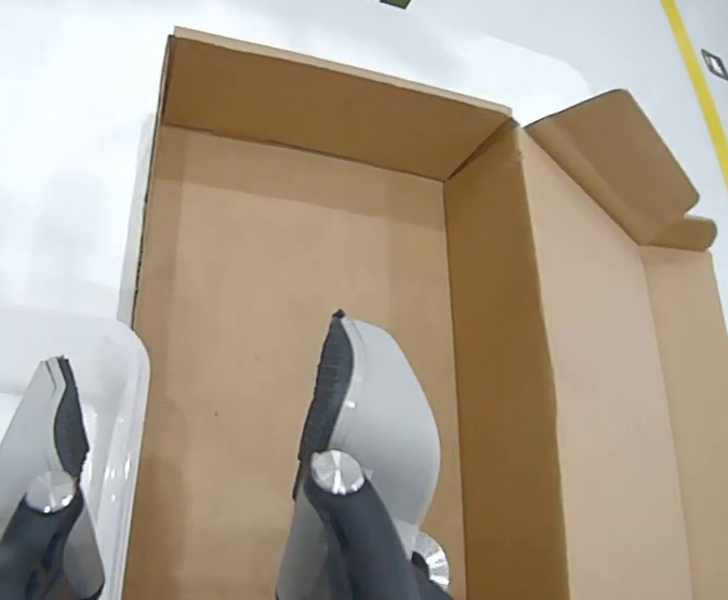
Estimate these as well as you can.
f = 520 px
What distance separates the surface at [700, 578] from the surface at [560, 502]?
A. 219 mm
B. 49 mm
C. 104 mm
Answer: A
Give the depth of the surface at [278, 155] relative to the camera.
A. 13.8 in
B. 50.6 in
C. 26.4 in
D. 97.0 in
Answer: A
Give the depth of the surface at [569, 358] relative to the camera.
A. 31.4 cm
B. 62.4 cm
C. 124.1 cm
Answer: A
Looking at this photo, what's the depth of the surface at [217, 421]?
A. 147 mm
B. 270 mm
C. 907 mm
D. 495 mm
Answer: B
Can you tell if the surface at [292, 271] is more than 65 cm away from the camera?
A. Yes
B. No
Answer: B
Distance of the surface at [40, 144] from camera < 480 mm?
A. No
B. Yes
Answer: B
